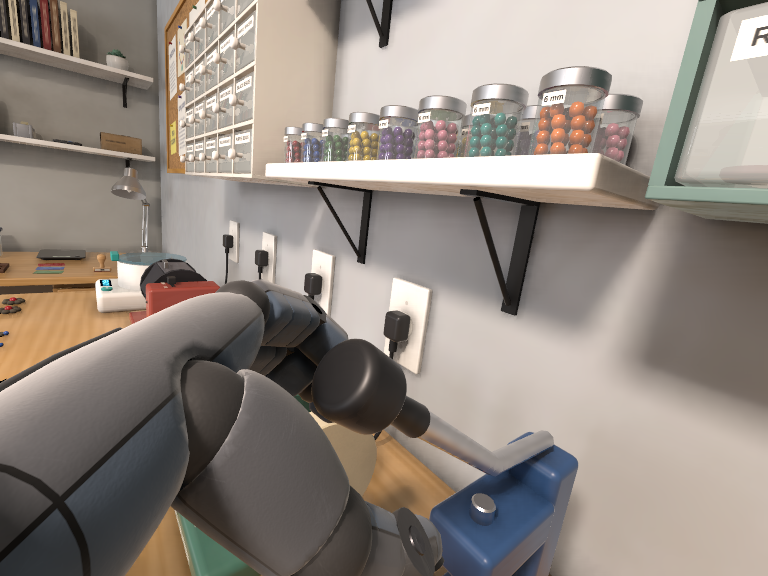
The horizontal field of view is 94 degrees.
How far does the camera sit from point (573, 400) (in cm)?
31.8

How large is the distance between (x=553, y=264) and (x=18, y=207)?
2348 mm

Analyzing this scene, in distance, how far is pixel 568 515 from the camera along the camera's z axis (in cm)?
32.7

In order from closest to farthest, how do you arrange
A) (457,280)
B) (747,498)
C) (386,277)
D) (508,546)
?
(508,546) < (747,498) < (457,280) < (386,277)

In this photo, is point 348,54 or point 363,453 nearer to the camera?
point 363,453

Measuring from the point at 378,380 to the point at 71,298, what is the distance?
1123mm

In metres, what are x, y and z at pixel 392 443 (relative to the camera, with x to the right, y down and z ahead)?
(0.012, 0.217, 0.501)

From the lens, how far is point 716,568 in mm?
249

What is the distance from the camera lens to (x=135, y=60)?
71.63 inches

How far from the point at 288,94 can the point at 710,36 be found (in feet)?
1.725

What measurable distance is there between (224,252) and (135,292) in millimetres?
305

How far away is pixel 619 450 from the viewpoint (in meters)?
0.292

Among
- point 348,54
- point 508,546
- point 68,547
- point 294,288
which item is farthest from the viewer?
point 294,288

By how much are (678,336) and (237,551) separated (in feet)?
1.008

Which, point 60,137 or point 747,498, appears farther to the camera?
point 60,137

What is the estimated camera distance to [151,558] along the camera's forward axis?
312 mm

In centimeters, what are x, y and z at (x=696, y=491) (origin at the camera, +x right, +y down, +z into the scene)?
(22.2, 14.5, 25.5)

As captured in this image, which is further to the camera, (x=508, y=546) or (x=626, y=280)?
(x=626, y=280)

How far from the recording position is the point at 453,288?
0.418m

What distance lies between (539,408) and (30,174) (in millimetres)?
2349

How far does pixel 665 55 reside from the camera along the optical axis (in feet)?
0.840

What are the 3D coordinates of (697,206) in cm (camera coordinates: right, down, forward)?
(14.7, -3.8, 16.8)

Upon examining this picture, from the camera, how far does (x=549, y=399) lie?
13.20 inches
